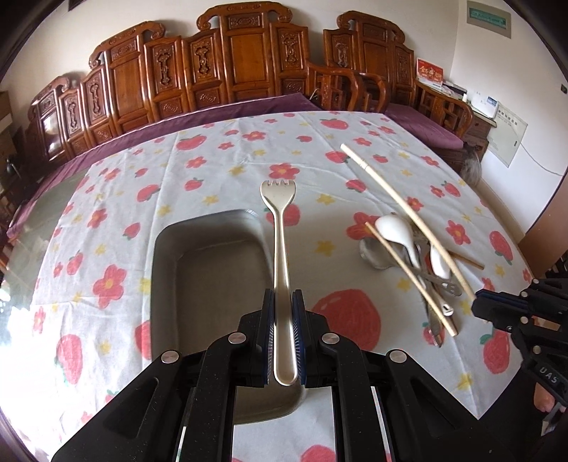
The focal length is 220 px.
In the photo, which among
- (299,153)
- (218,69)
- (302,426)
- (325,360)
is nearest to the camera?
(325,360)

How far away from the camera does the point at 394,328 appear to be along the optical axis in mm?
206

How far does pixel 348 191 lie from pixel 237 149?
250 millimetres

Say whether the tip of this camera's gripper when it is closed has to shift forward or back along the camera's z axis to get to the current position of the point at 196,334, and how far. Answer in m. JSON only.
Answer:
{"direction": "forward", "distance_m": 0.073}

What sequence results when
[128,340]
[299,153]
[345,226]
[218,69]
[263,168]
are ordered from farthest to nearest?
[218,69] → [299,153] → [263,168] → [345,226] → [128,340]

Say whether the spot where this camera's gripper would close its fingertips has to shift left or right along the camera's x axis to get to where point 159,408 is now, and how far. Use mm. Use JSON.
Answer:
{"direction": "left", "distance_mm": 35}

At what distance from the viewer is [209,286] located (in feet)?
0.78

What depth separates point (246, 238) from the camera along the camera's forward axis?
0.27m

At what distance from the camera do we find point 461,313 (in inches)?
8.15

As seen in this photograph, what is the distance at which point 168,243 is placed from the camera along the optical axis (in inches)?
9.05

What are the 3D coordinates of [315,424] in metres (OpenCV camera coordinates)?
(0.030, 0.171, 0.150)

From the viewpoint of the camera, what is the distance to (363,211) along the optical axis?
0.32m

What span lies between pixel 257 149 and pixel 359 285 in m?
0.34

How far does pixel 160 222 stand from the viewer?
1.000 ft

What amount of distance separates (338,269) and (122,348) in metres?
0.28

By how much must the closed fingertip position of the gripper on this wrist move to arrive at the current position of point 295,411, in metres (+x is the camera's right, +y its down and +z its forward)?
(0.012, 0.124, 0.029)

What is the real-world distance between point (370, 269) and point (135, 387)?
0.26 meters

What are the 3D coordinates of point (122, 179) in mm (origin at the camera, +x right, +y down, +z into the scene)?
(-375, -145, 392)

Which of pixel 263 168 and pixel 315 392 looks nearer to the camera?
pixel 315 392

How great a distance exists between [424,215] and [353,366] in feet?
1.12

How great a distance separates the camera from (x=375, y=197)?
0.34 metres

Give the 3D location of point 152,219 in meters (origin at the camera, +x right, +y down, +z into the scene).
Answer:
(-0.215, -0.037, 0.310)

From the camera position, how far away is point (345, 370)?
2.43 inches

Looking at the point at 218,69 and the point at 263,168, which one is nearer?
the point at 263,168

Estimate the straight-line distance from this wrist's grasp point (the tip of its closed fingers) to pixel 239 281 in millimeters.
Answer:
125

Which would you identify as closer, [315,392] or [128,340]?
[315,392]

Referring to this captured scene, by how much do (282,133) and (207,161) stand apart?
19.3cm
